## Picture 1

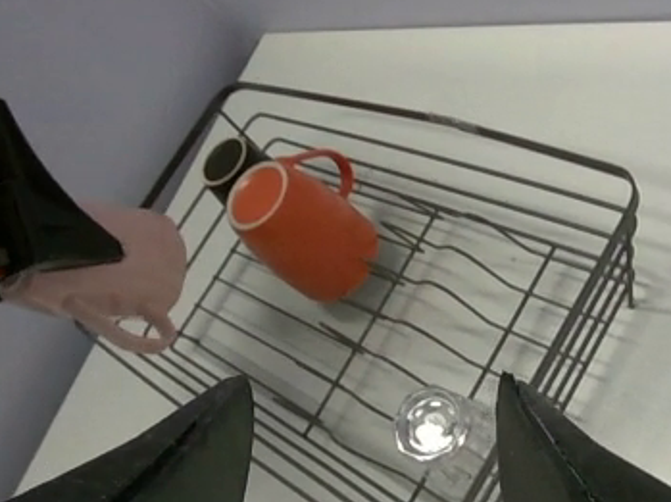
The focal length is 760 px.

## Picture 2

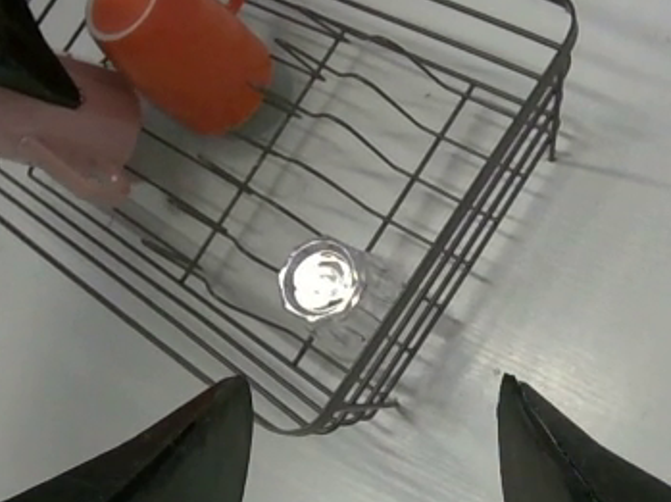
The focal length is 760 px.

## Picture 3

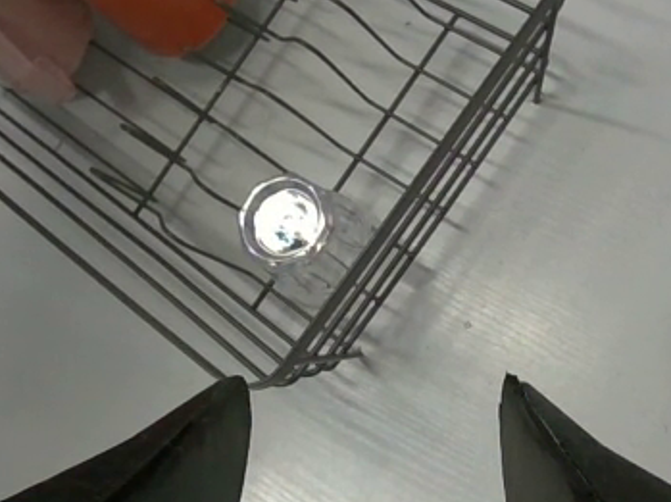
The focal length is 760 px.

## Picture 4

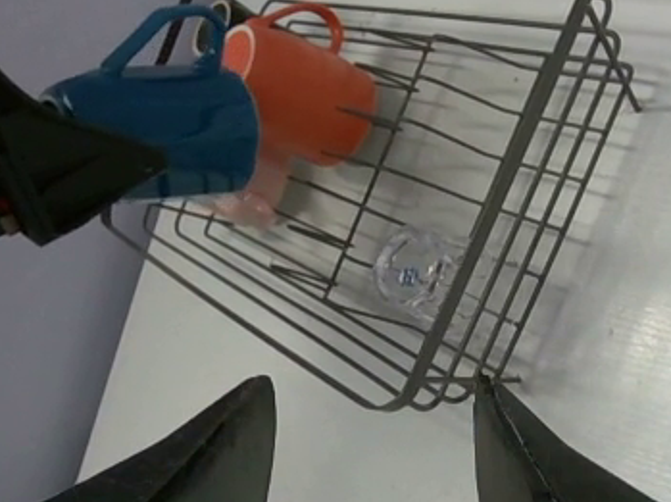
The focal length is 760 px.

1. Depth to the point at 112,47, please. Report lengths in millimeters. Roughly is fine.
roughly 823 mm
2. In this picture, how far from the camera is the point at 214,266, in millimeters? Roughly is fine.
roughly 723 mm
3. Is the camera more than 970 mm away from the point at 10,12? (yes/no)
no
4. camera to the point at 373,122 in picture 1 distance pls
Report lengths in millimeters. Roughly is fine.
roughly 723 mm
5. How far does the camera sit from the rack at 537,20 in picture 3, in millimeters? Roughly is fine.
roughly 325 mm
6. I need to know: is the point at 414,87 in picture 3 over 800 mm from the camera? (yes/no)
no
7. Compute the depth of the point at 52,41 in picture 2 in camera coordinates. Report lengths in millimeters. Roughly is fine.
roughly 699 mm
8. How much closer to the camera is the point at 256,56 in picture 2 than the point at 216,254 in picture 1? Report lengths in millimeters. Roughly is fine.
235 mm
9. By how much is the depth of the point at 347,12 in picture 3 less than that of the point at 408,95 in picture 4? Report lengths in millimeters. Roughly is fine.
86 mm
